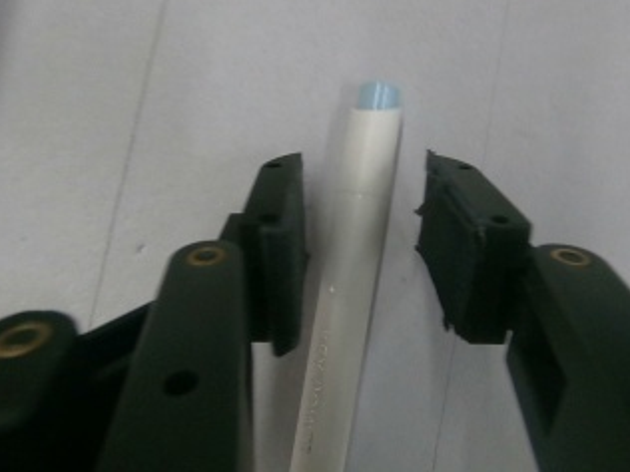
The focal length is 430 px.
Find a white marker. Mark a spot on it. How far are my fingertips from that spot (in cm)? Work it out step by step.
Where the fingertips would meet: pixel (354, 214), depth ~ 10.8 cm
White marker: pixel (351, 255), depth ~ 10.2 cm
Ahead = object depth - fingertip depth = 10.2 - 10.8 = -0.6 cm
Right of the fingertips ~ -0.1 cm
Down from the fingertips ~ 1.0 cm
Straight-line distance = sqrt(ahead**2 + right**2 + down**2) = sqrt((-0.6)**2 + (-0.1)**2 + 1.0**2) = 1.2 cm
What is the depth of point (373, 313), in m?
0.111
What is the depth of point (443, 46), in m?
0.117
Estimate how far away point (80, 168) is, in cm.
11.1
